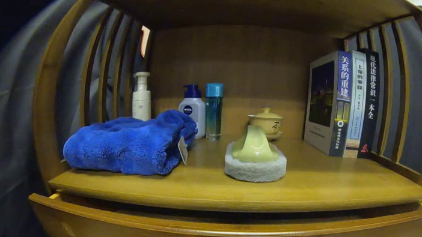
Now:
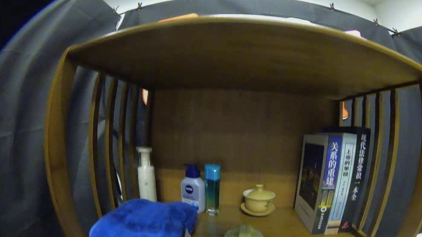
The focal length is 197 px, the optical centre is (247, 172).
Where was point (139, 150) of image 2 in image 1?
[136, 74]
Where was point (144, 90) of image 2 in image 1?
[146, 28]
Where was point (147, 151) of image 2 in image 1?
[145, 74]
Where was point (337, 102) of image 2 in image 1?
[341, 40]
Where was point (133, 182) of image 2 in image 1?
[126, 107]
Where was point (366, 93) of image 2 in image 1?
[369, 27]
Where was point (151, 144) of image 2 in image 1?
[149, 72]
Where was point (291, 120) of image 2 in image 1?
[296, 52]
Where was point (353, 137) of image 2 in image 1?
[363, 55]
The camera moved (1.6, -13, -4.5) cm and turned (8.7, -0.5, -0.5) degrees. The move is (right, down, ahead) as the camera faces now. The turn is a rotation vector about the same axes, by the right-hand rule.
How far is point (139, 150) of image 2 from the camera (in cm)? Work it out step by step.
Match in image 1: (136, 74)
Lens distortion: too large to triangulate
Estimated depth: about 40.2 cm
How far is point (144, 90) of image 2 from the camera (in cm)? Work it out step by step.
Match in image 1: (146, 28)
Lens distortion: too large to triangulate
Estimated depth: about 40.5 cm
